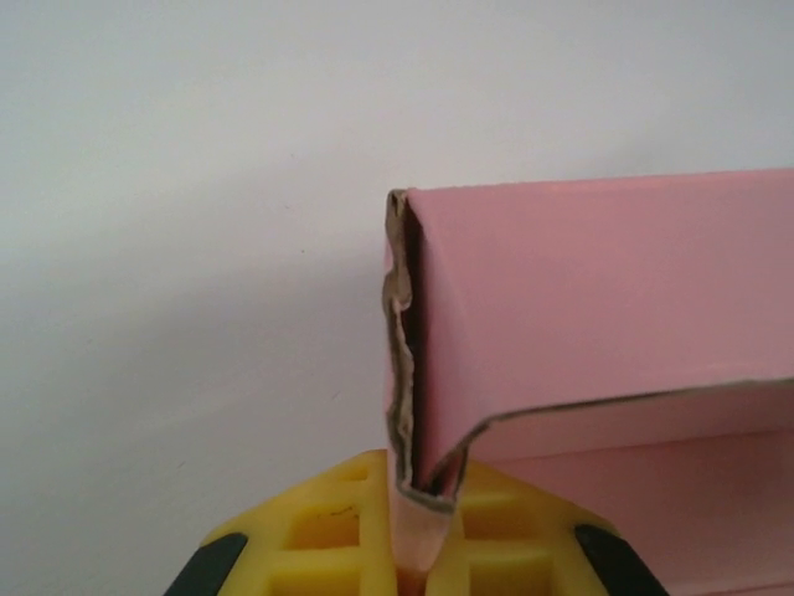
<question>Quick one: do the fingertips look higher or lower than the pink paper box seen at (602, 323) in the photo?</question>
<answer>lower</answer>
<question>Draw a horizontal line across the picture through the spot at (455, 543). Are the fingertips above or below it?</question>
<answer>above</answer>
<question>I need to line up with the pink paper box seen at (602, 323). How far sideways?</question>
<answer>right: 1.1 in</answer>
